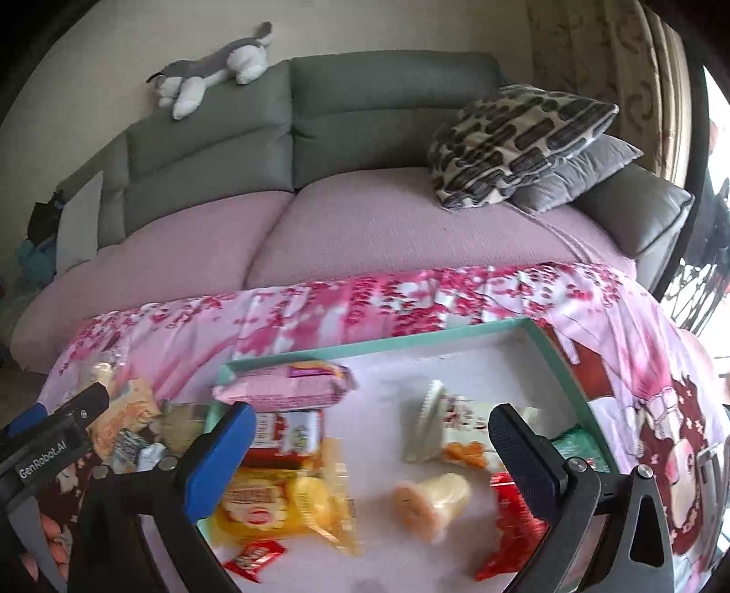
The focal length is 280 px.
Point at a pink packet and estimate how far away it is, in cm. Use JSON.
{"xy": [310, 383], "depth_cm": 19.0}
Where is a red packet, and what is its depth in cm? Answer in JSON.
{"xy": [523, 532], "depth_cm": 10.7}
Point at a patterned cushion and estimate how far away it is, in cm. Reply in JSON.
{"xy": [503, 145], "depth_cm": 38.6}
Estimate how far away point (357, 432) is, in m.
0.20
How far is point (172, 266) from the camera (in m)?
0.47
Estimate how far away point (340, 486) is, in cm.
14.3
